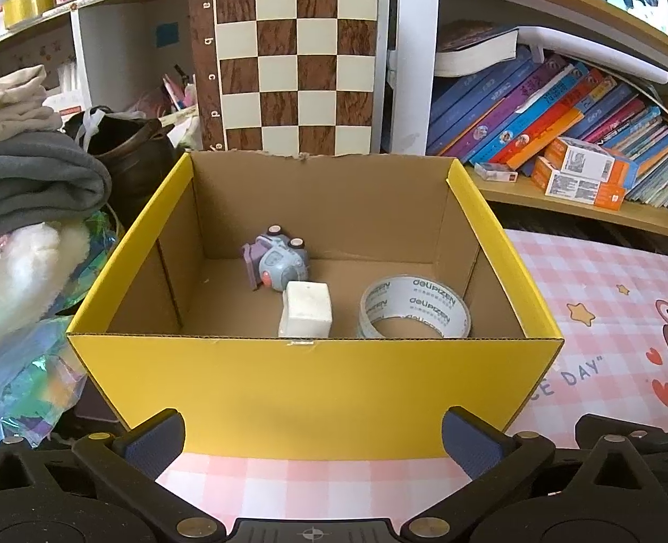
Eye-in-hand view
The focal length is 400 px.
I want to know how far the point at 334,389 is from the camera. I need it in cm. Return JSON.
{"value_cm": 18.0}

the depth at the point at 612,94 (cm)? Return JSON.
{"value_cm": 43.9}

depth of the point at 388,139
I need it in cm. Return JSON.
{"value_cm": 43.9}

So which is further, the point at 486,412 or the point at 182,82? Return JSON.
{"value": "point at 182,82"}

